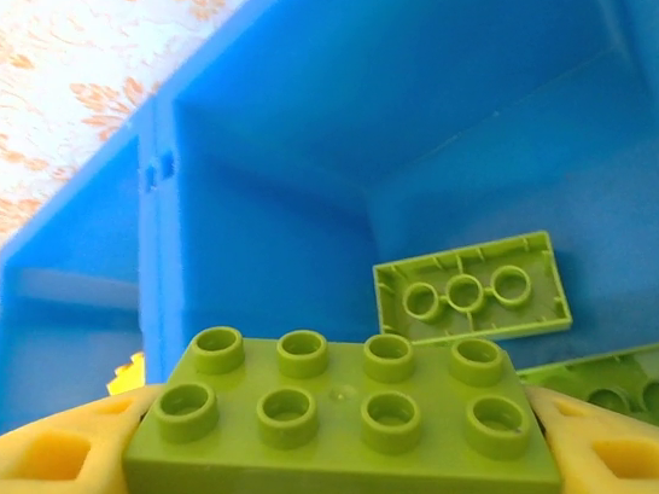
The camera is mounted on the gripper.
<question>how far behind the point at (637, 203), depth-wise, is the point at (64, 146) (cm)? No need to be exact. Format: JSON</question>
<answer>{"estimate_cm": 8}</answer>
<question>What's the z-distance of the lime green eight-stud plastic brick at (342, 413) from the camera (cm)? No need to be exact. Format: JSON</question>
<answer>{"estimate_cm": 7}</answer>
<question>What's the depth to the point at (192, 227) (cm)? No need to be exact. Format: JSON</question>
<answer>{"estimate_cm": 15}</answer>
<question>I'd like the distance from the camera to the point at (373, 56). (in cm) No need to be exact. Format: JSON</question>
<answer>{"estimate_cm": 16}</answer>
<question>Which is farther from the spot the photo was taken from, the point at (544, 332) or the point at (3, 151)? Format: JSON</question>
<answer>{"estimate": "point at (3, 151)"}</answer>
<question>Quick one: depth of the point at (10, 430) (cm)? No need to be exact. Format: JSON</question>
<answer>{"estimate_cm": 22}</answer>
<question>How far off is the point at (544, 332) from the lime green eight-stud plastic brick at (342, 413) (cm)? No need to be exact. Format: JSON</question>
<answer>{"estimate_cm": 12}</answer>
